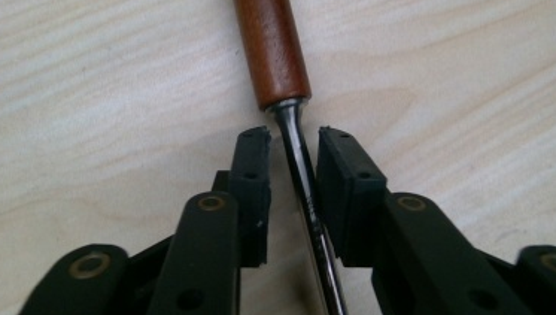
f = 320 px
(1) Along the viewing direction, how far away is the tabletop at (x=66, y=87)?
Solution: 11.0 centimeters.
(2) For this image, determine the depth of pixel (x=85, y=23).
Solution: 11.1 centimeters.
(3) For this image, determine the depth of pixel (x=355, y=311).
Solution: 11.1 centimeters.
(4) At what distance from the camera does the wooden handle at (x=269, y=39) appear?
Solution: 9.2 centimeters.
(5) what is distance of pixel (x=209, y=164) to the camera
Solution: 11.1 centimeters.
